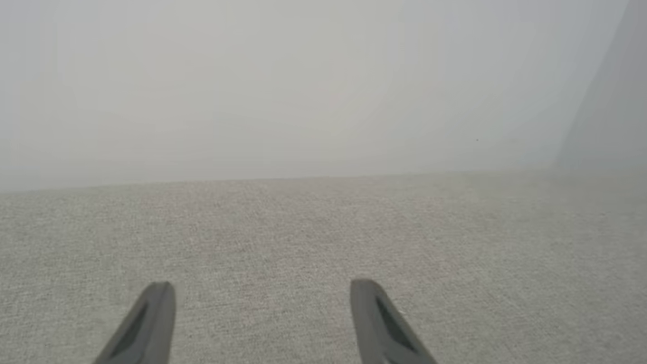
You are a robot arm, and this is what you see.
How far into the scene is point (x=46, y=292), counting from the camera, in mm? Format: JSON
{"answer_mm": 211}

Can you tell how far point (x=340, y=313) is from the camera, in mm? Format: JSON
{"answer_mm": 219}

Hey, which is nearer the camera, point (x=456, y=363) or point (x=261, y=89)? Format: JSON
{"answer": "point (x=456, y=363)"}

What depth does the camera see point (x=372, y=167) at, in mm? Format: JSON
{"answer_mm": 634}

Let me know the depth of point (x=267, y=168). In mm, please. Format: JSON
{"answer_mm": 572}

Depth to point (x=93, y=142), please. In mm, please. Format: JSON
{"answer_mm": 473}

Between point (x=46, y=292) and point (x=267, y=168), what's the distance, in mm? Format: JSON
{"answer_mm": 376}

